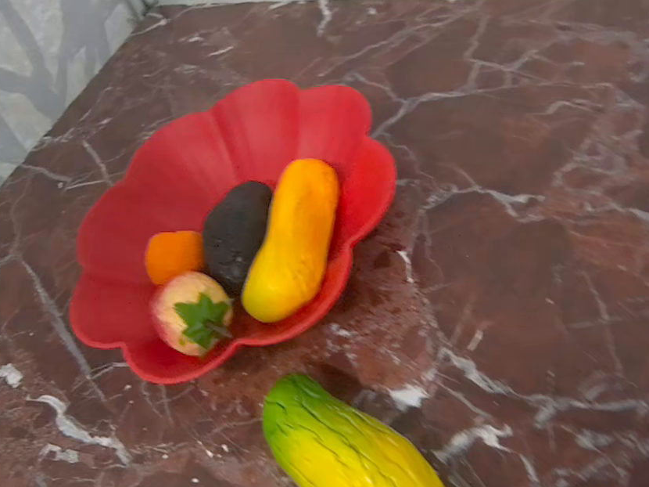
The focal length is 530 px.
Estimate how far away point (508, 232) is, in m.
0.350
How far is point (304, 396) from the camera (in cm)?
28.8
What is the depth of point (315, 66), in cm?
51.8
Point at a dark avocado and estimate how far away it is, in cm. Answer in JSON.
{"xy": [234, 232], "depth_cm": 36.4}
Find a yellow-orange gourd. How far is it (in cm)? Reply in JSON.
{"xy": [285, 275], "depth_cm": 33.8}
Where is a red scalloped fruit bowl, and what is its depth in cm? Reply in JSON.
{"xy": [270, 124], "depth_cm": 44.5}
